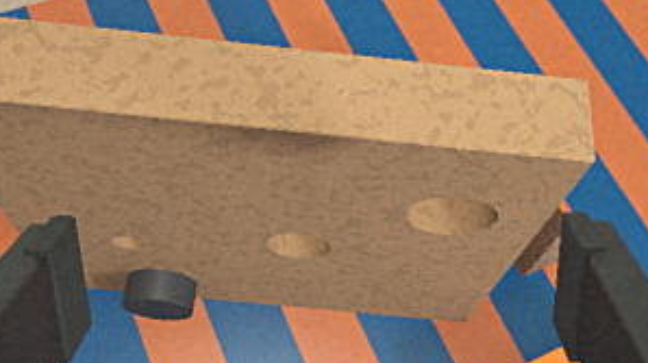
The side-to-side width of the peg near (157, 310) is 28 millimetres.
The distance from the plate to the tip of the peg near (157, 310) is 12 millimetres.
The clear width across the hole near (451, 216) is 29 millimetres.
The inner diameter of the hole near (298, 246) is 23 millimetres.
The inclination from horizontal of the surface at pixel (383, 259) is 90 deg.
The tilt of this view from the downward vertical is 26 deg.
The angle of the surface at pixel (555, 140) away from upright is 90 deg.
